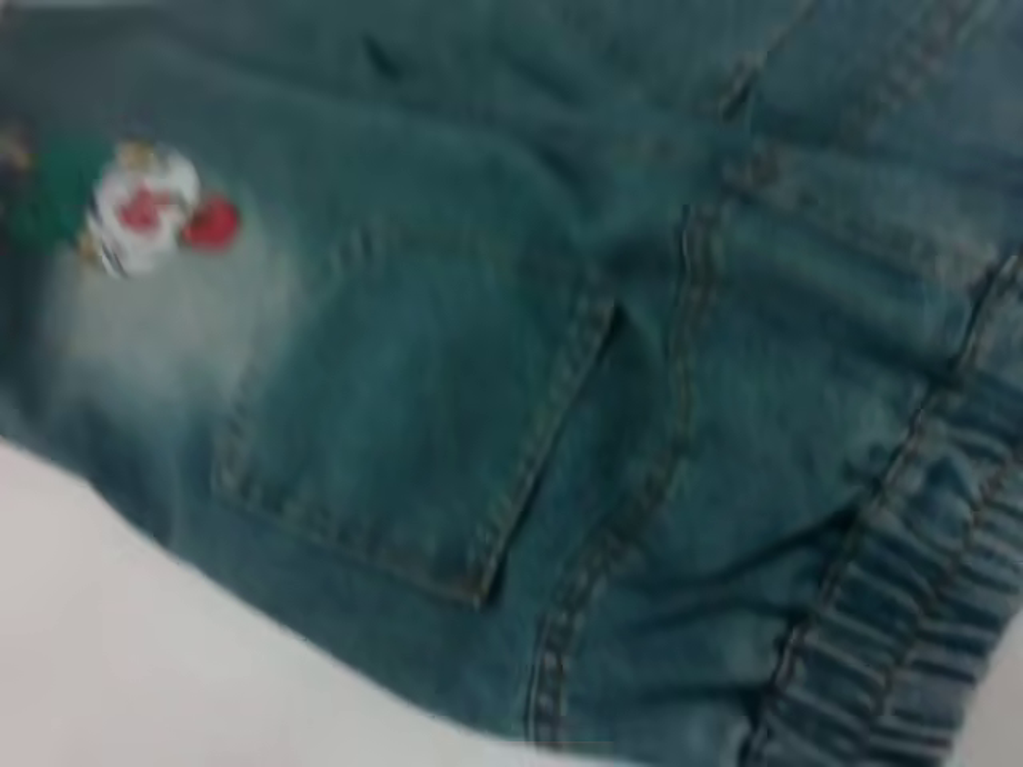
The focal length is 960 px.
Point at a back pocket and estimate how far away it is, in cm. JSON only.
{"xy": [392, 432], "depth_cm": 34.0}
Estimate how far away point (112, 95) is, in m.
0.48
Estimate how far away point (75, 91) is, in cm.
49.1
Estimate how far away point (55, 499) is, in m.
0.40
